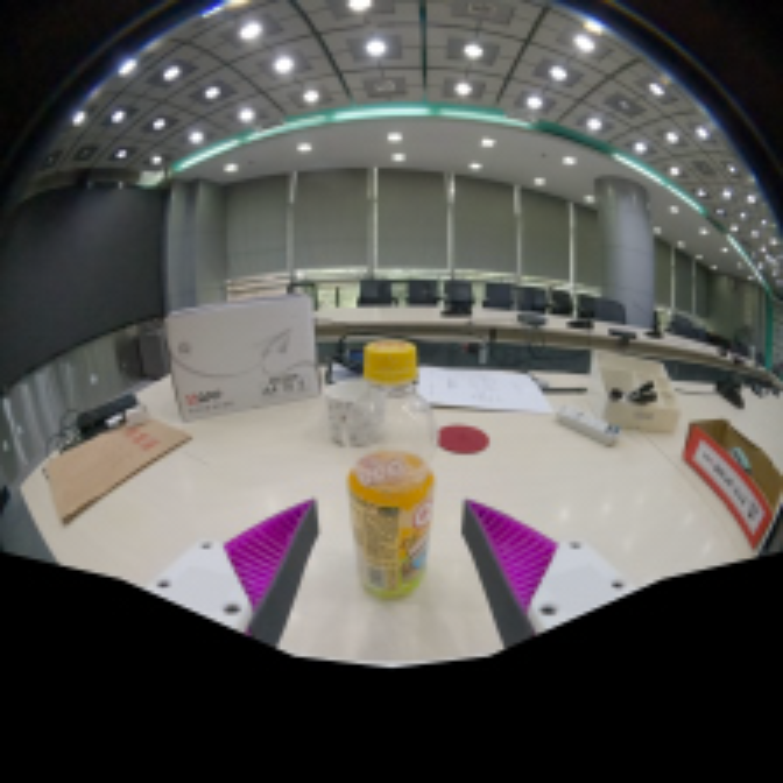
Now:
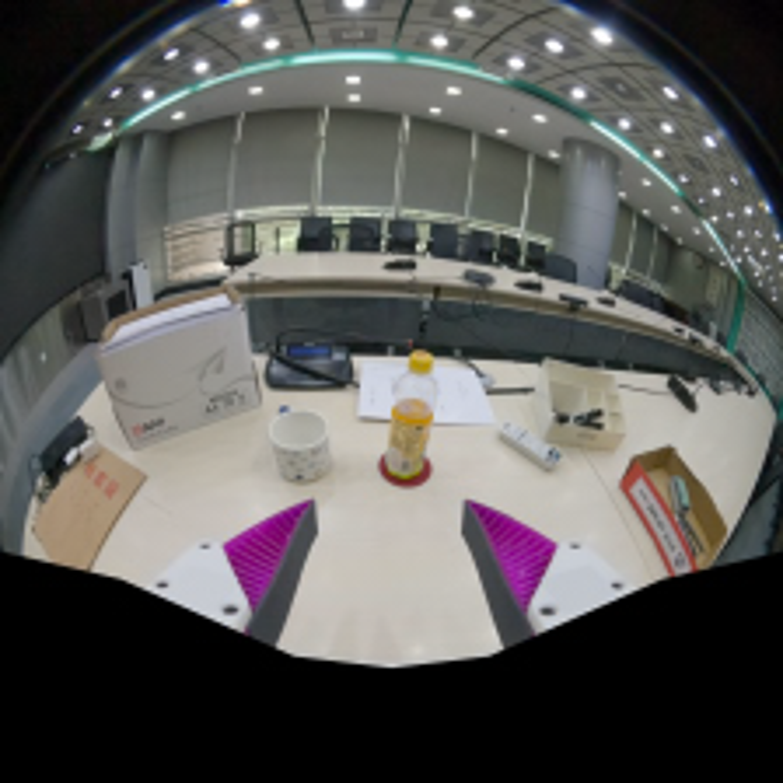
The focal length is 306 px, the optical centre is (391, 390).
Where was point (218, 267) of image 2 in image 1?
hidden
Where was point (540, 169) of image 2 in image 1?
[580, 217]
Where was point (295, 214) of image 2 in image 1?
[354, 277]
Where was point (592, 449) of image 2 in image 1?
[651, 431]
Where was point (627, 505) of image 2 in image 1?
[691, 472]
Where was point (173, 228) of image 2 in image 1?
[234, 282]
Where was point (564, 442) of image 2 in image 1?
[622, 424]
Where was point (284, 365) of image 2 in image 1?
[345, 367]
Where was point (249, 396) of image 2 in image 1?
[309, 383]
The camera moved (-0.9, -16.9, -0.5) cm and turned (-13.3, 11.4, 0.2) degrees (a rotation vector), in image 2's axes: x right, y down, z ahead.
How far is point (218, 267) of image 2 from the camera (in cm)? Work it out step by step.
Same point in image 1: hidden, so can't triangulate
Depth ≈ 419.3 cm
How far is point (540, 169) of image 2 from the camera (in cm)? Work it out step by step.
Same point in image 1: (580, 217)
Lens distortion: too large to triangulate
Depth ≈ 443.0 cm
